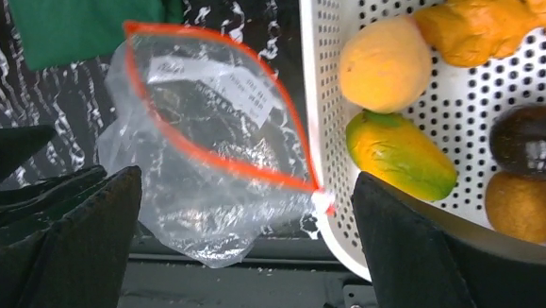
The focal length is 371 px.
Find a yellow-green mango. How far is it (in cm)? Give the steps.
Position in the image: (402, 153)
Endpoints: (346, 125), (455, 180)
Apparent size = sqrt((455 - 346)^2 + (180 - 125)^2) = 122 px
Real size ≈ 10.7 cm
Depth = focal length * real size / apparent size = 371 * 10.7 / 122 = 32.5 cm
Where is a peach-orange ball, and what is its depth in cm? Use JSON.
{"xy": [384, 63], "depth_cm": 29.4}
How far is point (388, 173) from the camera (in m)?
0.328
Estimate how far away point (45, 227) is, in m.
0.088
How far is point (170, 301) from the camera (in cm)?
56.4
